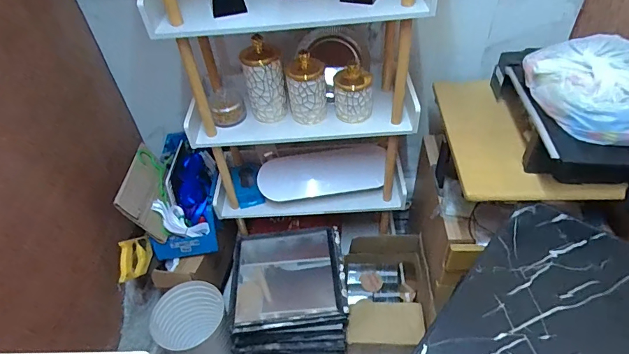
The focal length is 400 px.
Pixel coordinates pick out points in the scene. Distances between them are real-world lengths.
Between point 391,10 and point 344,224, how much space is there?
0.820 m

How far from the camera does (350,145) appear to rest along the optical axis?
135.6cm

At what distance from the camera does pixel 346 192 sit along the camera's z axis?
1358mm

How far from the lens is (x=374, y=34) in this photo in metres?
1.237

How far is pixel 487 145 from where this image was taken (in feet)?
3.250

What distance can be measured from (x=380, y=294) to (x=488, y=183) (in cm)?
68.1

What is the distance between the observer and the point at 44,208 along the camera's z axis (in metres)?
1.099

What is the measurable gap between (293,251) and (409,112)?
66.0cm

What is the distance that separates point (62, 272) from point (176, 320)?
352mm

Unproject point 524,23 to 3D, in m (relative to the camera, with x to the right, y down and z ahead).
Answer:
(0.623, -0.455, 1.186)

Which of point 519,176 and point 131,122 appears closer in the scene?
point 519,176

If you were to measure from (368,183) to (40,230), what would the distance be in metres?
0.968

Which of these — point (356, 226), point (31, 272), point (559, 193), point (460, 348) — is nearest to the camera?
point (460, 348)

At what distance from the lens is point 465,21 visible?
47.80 inches

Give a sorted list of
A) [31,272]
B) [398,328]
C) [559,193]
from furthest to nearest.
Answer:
[398,328] → [31,272] → [559,193]

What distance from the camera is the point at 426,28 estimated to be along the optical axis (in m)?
1.239

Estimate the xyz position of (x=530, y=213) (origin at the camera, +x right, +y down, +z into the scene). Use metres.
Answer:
(0.467, 0.079, 0.864)

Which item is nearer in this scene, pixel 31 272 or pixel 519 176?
pixel 519 176

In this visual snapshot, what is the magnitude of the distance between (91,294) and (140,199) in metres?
0.326

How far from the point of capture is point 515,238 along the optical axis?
2.717 ft

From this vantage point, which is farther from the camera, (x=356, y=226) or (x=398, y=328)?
(x=356, y=226)

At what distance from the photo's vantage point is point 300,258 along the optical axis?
4.831 ft

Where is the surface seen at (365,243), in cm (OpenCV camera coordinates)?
(18.4, 24.0, 145.3)
